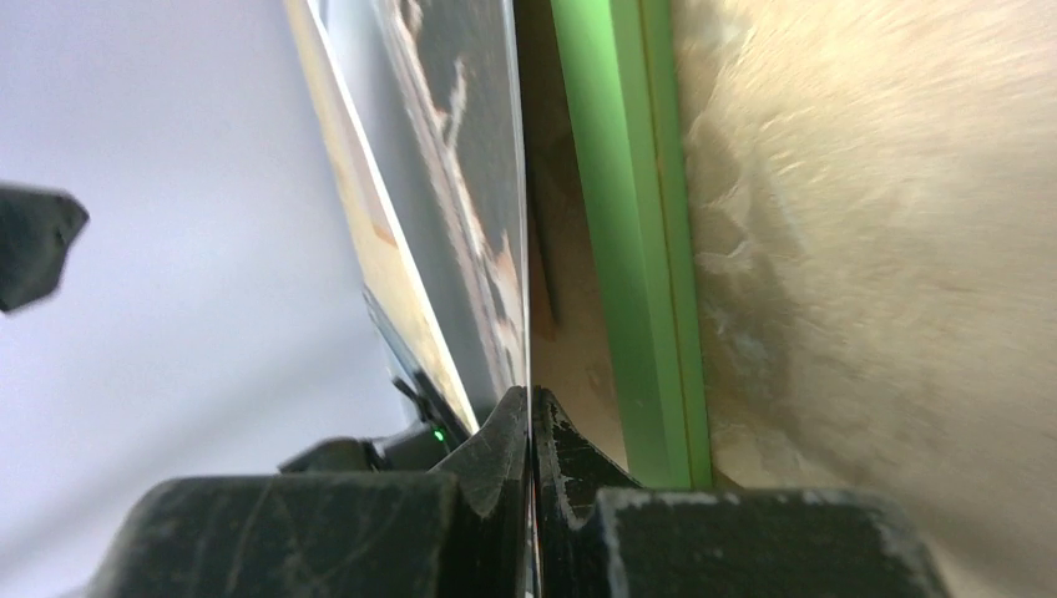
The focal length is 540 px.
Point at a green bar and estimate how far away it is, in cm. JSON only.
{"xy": [615, 31], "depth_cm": 10.6}
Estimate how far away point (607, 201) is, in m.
0.128
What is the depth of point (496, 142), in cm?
20.2
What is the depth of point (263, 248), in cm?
62.1
